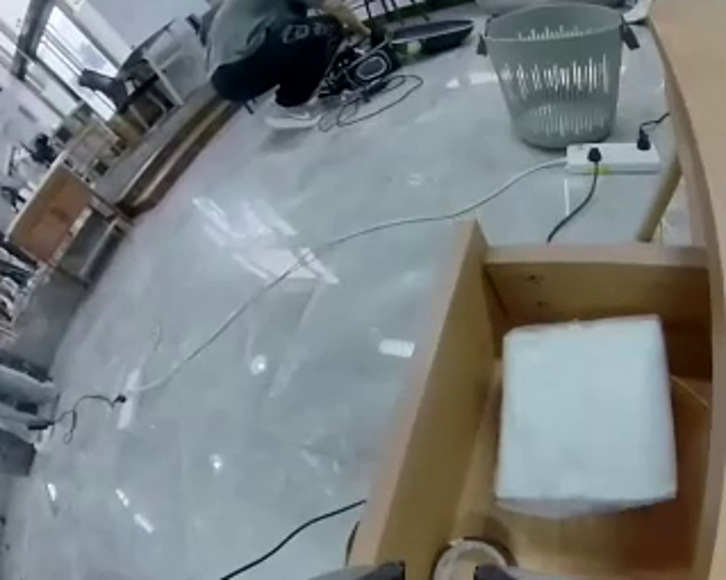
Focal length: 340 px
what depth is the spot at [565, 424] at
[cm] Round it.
14 cm
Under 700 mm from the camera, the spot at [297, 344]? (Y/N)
N
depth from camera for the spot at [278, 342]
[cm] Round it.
91 cm
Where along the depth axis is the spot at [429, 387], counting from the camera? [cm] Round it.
17 cm
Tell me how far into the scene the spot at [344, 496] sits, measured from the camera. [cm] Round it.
57 cm
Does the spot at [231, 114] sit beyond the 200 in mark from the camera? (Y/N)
N
